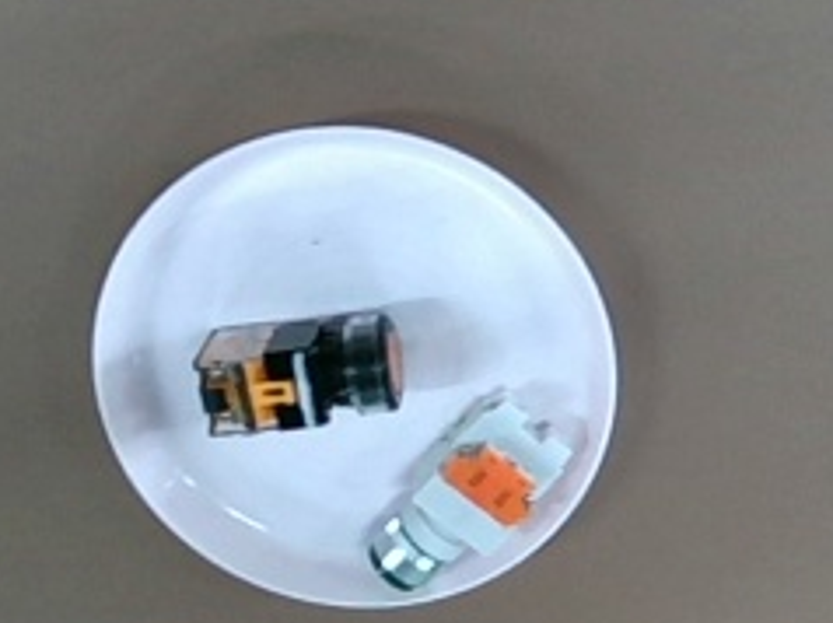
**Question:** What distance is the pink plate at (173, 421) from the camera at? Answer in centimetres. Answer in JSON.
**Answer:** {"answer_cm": 49.8}

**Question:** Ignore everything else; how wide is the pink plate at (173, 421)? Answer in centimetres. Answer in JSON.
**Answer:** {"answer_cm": 18.5}

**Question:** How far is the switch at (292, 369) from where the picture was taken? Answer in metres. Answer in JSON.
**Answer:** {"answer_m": 0.457}

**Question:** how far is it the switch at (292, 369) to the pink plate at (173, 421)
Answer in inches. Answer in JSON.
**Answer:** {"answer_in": 2.7}

